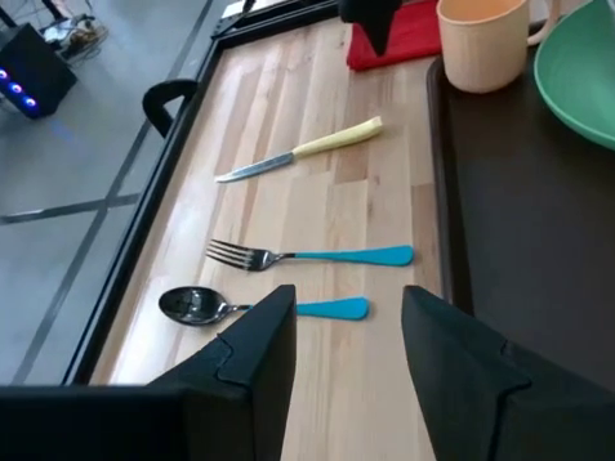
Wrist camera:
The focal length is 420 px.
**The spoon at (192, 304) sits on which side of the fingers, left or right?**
left

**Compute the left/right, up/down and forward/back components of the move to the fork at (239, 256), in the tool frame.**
left 9 cm, then down 11 cm, then forward 30 cm

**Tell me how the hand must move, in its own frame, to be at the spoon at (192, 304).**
left 13 cm, then down 14 cm, then forward 25 cm

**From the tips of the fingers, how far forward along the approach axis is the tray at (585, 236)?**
20 cm

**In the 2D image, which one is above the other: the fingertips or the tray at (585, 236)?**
the tray at (585, 236)

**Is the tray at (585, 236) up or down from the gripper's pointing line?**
down

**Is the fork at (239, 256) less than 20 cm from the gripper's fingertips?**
no

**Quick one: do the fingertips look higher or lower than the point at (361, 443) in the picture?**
higher

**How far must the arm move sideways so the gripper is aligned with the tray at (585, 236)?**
right 20 cm

